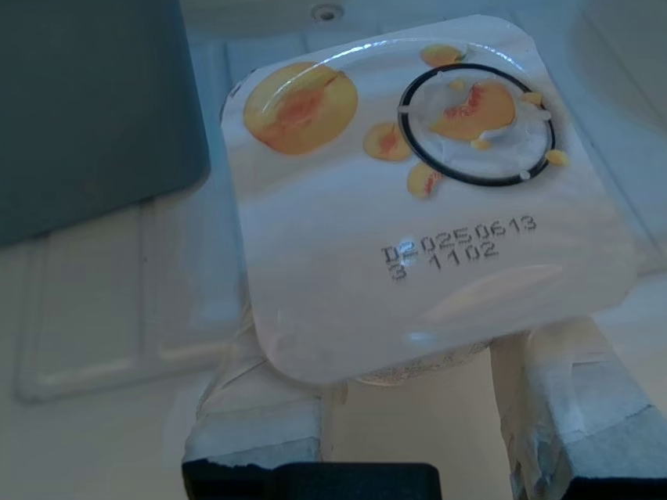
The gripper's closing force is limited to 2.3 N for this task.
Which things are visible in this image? A white container with a fruit-patterned lid, a dark grey-blue object, a pale ridged surface and two gripper fingers are visible.
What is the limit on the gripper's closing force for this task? 2.3 N.
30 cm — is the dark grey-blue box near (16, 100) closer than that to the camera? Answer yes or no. Yes.
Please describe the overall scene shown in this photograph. A gripper with two pale, wrapped fingers is positioned at a white container whose lid is decorated with pictures of peaches. Behind it is a pale, ridged surface, and a dark grey-blue object occupies the upper left corner. The lighting is rather dim.
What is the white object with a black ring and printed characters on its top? A container with a peach-decorated lid.
